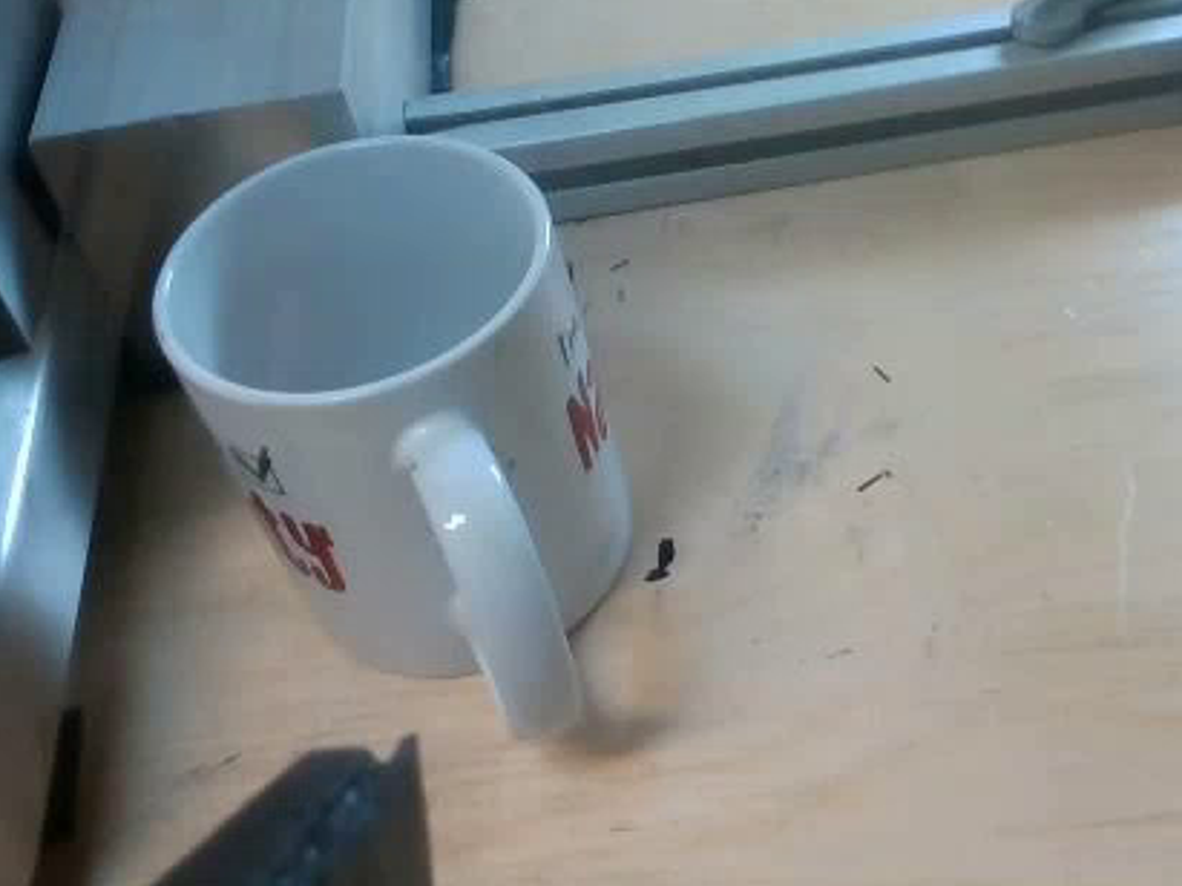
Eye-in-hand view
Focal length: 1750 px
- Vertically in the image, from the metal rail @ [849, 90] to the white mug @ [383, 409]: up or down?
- Down.
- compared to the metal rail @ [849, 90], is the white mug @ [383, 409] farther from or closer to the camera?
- Closer.
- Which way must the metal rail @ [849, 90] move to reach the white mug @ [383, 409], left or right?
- Left.
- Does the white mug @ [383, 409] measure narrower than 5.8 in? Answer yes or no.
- Yes.
